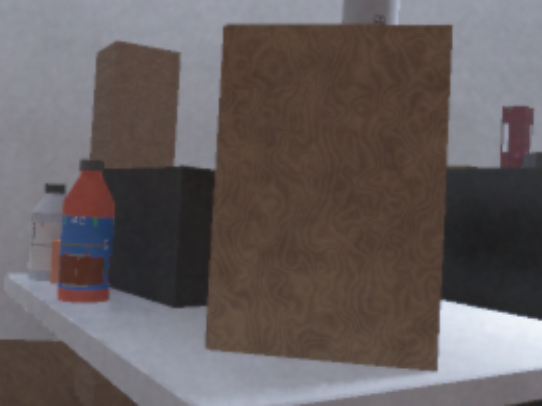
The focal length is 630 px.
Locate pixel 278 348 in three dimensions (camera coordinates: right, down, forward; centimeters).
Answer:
(0.6, 12.4, 54.2)

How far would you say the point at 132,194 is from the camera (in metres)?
0.859

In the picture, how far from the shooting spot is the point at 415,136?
52.5 cm

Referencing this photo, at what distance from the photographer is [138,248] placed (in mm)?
837

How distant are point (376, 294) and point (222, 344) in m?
0.140

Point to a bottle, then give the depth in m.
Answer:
(86,238), 0.759 m

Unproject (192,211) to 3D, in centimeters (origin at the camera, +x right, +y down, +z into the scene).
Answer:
(-9.6, 1.0, 76.9)

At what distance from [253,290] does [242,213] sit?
67 mm

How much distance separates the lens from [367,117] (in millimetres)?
532

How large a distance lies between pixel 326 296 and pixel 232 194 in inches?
4.69

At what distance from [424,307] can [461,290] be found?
668 millimetres

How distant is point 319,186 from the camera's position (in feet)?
1.764

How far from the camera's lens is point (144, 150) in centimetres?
270.8

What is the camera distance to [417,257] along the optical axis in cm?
52.3

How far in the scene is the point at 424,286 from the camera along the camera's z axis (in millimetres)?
522
